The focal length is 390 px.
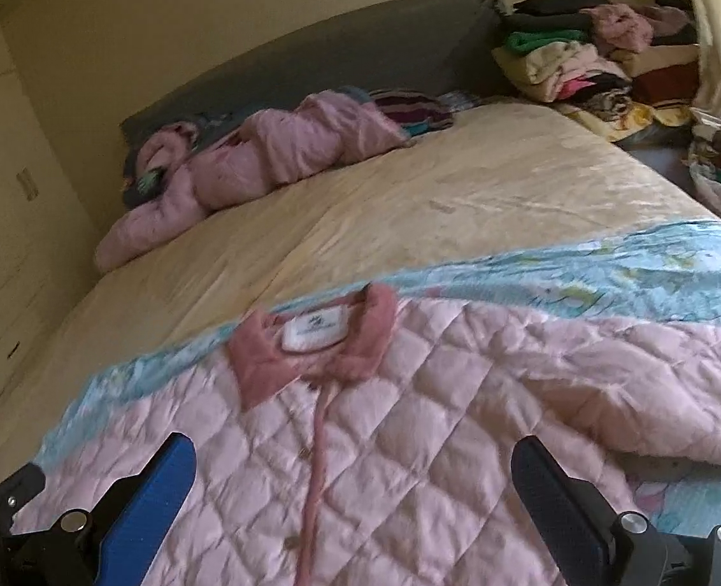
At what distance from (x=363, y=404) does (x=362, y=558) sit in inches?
6.81

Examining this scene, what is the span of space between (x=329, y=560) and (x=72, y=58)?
3000 mm

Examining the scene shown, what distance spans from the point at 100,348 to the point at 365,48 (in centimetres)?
170.4

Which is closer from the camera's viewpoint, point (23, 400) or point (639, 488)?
point (639, 488)

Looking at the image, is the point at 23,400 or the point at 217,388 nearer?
the point at 217,388

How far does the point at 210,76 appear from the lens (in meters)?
1.802

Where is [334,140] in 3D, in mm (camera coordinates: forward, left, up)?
(1252, 85, 518)

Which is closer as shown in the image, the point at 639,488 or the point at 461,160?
the point at 639,488

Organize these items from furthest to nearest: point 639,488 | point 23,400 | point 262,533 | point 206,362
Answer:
point 23,400 > point 206,362 > point 262,533 > point 639,488

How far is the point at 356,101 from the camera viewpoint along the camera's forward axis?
1.183m

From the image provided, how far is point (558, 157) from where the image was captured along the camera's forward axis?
83.9 centimetres

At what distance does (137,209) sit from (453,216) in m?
1.322

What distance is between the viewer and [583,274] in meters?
0.483

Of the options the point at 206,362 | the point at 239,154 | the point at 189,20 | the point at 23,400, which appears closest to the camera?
the point at 206,362

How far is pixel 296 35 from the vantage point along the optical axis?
66.87 inches

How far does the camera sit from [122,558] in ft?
0.192

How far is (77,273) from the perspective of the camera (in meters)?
2.227

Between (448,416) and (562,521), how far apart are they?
0.950 ft

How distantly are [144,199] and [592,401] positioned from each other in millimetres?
1682

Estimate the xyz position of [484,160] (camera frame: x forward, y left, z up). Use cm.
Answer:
(96.3, -32.7, 35.6)

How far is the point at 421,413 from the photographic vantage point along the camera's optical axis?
0.366m

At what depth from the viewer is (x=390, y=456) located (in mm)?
340

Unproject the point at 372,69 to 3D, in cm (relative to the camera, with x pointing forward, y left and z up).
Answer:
(167.9, -6.4, 108.9)
